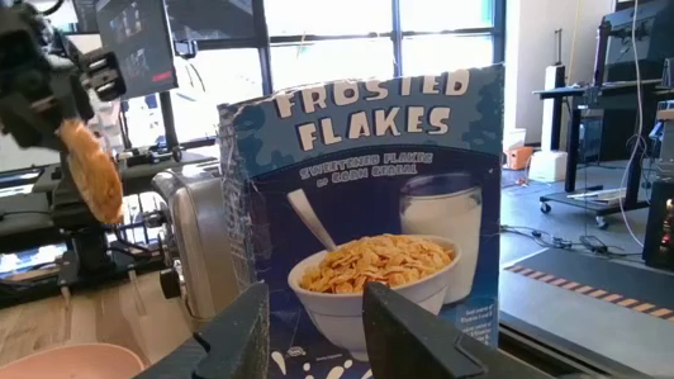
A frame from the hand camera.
1. To aim the TCP right at the pink plate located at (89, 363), is that up or down in the image?
Down
2. Determine the left-right offset of the box located at (379, 150) from the fingertips.
Right 0.057 meters
3. After a 0.1 meters push forward along its pointing axis, is the end effector still shy of the pink plate?
Yes
4. To get my fingers lined up with the bowl located at (335, 309), which way and how far do I move sideways?
Right 0.030 meters
5. What is the up/down distance the TCP must travel in the tool frame to align with the bowl located at (335, 309)?
Down 0.103 meters
6. Compared with the jaws, is the pink plate on the left or the right?
Left
7. Need depth of the bowl located at (335, 309) from the camera.
About 0.296 meters
